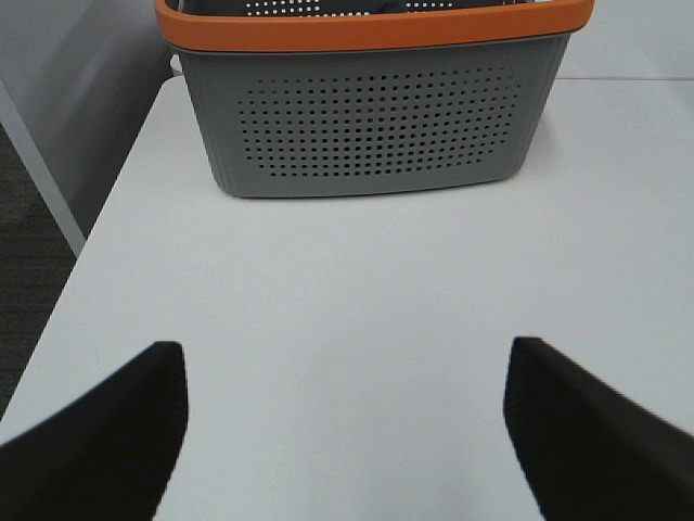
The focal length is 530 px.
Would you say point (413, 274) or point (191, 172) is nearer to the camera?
point (413, 274)

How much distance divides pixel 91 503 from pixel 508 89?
46.7cm

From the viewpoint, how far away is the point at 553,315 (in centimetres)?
45.3

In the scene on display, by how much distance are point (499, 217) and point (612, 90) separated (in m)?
0.30

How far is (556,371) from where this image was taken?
10.0 cm

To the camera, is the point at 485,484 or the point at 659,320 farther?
the point at 659,320

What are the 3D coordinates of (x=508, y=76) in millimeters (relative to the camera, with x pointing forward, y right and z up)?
(463, 140, 138)

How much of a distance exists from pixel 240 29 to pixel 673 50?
665 mm

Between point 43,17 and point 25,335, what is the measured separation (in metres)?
0.97

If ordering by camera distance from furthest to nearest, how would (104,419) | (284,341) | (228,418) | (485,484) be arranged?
(284,341), (228,418), (485,484), (104,419)

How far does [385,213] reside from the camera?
1.769 ft

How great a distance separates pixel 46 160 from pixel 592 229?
0.58 m

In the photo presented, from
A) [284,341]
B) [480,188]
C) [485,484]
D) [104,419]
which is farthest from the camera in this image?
[480,188]

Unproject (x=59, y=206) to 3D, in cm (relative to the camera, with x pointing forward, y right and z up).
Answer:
(64.6, -34.2, 3.6)

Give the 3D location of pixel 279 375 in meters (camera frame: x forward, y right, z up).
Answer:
(0.415, -0.051, -0.107)

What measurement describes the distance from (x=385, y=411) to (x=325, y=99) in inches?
10.15

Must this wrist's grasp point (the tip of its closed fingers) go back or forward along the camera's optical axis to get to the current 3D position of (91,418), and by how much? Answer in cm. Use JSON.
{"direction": "back", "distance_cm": 3.7}

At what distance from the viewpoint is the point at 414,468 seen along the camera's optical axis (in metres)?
0.37

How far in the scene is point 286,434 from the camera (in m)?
0.38

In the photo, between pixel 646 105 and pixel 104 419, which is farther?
pixel 646 105

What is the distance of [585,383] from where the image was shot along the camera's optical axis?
3.77 inches

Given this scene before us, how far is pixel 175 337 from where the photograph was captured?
440 mm

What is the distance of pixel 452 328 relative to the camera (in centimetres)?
44.4

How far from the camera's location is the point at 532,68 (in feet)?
1.52

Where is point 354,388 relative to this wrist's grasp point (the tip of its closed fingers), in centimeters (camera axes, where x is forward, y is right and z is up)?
(28.7, 0.7, -8.3)

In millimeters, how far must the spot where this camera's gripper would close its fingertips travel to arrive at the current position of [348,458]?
278

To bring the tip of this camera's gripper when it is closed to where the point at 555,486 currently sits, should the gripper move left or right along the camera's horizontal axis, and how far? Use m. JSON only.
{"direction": "right", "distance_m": 0.039}
